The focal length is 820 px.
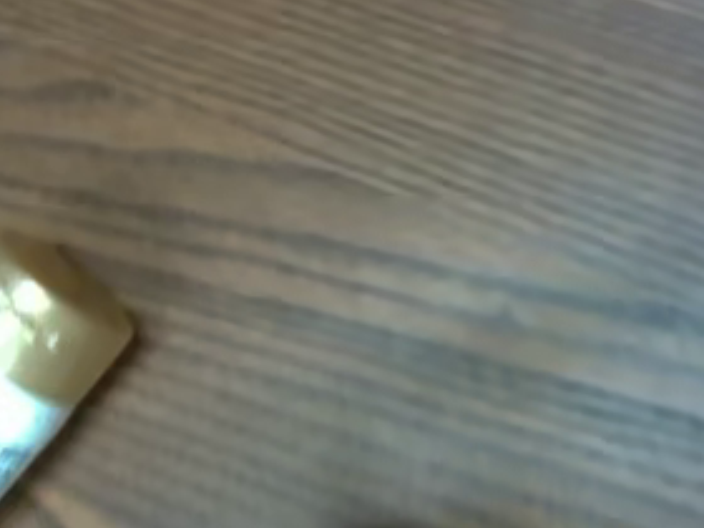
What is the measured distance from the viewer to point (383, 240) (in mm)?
231

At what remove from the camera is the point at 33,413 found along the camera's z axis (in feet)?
0.664

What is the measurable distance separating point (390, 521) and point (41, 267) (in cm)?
11.5

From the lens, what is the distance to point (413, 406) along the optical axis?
0.220 m

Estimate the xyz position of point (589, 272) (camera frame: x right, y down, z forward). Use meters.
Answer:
(0.061, 0.003, 0.220)

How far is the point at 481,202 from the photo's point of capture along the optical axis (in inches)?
8.99

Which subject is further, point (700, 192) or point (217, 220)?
point (217, 220)

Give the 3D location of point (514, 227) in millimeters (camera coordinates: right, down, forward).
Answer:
(43, -9, 226)

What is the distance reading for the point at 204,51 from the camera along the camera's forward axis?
0.253m

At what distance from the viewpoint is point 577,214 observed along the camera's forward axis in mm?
224

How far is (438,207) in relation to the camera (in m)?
0.230

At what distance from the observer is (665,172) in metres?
0.222

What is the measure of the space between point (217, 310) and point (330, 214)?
0.140 ft

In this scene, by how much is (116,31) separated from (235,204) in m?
0.072

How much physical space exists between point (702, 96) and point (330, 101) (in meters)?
0.099

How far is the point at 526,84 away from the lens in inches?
9.18

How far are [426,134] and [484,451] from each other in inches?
3.49

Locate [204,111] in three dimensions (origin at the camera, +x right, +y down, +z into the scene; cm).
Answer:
(-4.5, -4.6, 24.8)

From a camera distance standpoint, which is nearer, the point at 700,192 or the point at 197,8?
the point at 700,192

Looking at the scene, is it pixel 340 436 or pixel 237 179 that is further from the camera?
pixel 237 179
